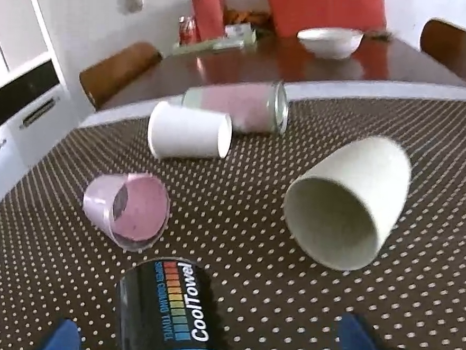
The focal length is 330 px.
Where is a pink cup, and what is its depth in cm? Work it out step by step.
Location: (128, 206)
Endpoints: (104, 233), (154, 176)
Apparent span = sqrt((154 - 104)**2 + (233 - 176)**2) = 76 px
Physical span ~ 6.7 cm
Distance from the camera = focal length * physical span / apparent span = 330 * 6.7 / 76 = 29.1 cm
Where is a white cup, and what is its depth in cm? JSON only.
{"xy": [343, 209], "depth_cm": 25.3}
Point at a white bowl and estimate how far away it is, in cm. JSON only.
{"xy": [328, 44], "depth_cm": 65.0}
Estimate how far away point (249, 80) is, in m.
0.625
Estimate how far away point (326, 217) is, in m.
0.254
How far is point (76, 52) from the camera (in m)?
1.366
